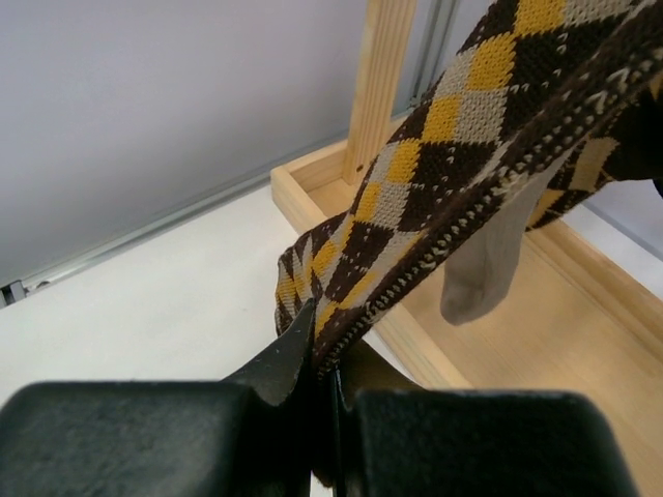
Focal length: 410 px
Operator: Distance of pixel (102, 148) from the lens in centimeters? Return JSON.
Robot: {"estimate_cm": 42.1}
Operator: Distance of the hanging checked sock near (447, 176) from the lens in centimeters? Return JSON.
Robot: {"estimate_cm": 9.9}
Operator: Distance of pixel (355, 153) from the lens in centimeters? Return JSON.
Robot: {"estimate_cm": 47.7}
